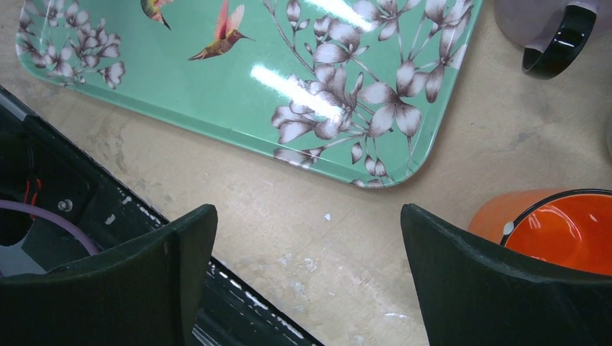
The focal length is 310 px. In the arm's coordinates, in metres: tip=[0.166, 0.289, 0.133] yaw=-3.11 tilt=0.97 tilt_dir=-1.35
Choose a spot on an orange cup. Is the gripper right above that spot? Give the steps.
Orange cup: pixel (551, 223)
Where the gripper would land: (348, 202)
Gap right in the picture ≈ 0.151 m
Gap up in the picture ≈ -0.016 m
Picture right, in the arm's axes = (cos(yaw), sin(yaw)) = (cos(-3.11), sin(-3.11)) = (-1.000, -0.032)
Picture up, in the arm's axes = (-sin(yaw), cos(yaw)) = (0.032, -1.000)
Move = gap right * picture right + gap up * picture up = 0.151 * (-1.000, -0.032) + (-0.016) * (0.032, -1.000) = (-0.152, 0.011) m
Target = tip + move = (0.166, 0.289) + (-0.152, 0.011) = (0.014, 0.300) m
Distance to move = sqrt((-0.152)^2 + 0.011^2) = 0.152 m
Lined up (within 0.02 m)? 0.152 >= 0.02, so no
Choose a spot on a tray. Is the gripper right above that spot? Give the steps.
Tray: pixel (309, 79)
Where the gripper would land: (348, 202)
Gap right in the picture ≈ -0.033 m
Gap up in the picture ≈ 0.107 m
Picture right, in the arm's axes = (cos(yaw), sin(yaw)) = (cos(-3.11), sin(-3.11)) = (-1.000, -0.032)
Picture up, in the arm's axes = (-sin(yaw), cos(yaw)) = (0.032, -1.000)
Move = gap right * picture right + gap up * picture up = -0.033 * (-1.000, -0.032) + 0.107 * (0.032, -1.000) = (0.036, -0.106) m
Target = tip + move = (0.166, 0.289) + (0.036, -0.106) = (0.202, 0.183) m
Distance to move = sqrt(0.036^2 + (-0.106)^2) = 0.112 m
Lined up (within 0.02 m)? 0.112 >= 0.02, so no
